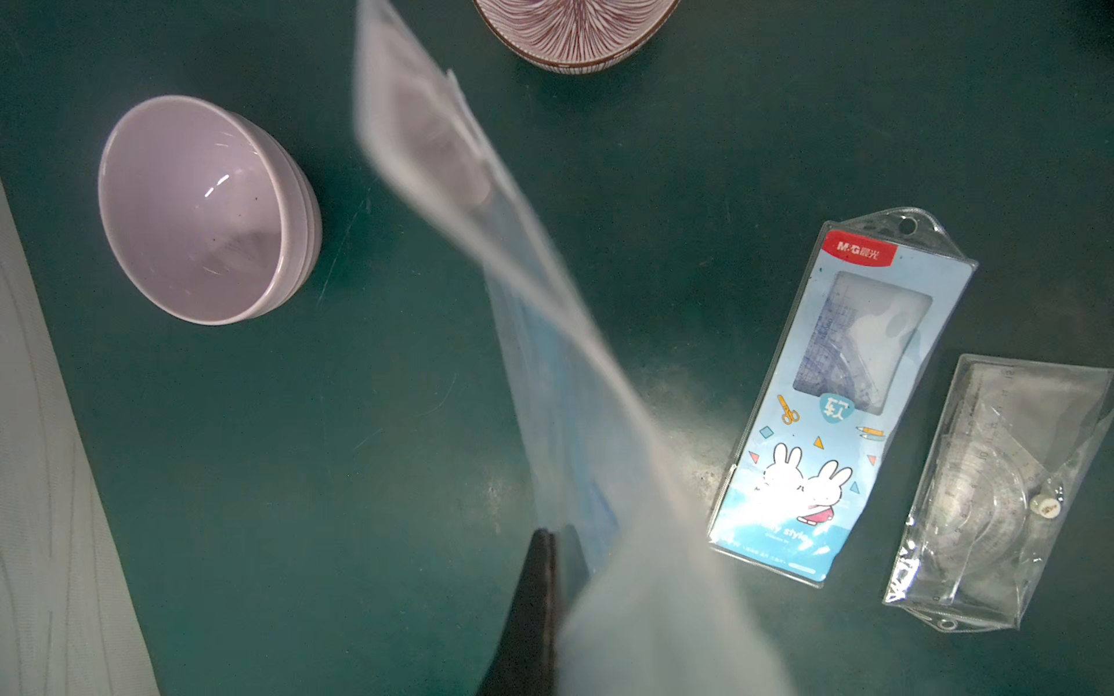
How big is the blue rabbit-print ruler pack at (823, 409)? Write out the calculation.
True span ≈ 23.7 cm
Opposite edges: (752, 562), (917, 209)
Span in the image = sqrt((917 - 752)^2 + (562 - 209)^2) = 390 px
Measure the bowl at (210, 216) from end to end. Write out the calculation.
True span ≈ 11.8 cm
Opposite edges: (132, 281), (274, 139)
Span in the image = sqrt((274 - 132)^2 + (281 - 139)^2) = 201 px
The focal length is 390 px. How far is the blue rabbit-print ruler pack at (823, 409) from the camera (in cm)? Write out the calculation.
Distance from the camera = focal length * true span / span in the image = 390 * 23.7 / 390 = 23.7 cm
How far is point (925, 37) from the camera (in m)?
0.212
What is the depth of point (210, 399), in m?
0.314
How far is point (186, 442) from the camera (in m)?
0.325
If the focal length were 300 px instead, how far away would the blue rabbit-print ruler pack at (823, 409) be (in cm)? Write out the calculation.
Distance from the camera = focal length * true span / span in the image = 300 * 23.7 / 390 = 18.2 cm
